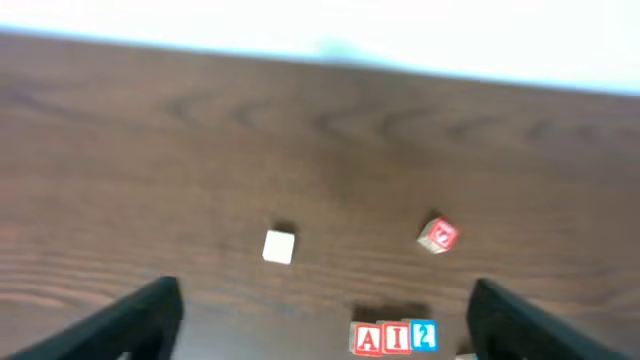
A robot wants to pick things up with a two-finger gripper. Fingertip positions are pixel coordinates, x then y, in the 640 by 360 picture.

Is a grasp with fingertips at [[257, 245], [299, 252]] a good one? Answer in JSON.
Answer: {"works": true}

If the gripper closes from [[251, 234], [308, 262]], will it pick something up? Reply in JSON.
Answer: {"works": true}

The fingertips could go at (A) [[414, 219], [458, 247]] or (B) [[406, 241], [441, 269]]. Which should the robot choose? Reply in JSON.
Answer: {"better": "A", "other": "slips"}

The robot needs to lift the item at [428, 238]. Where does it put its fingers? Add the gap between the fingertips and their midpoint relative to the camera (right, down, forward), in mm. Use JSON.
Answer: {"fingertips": [[416, 224], [451, 250]], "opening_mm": 55, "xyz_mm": [147, 76, 427]}

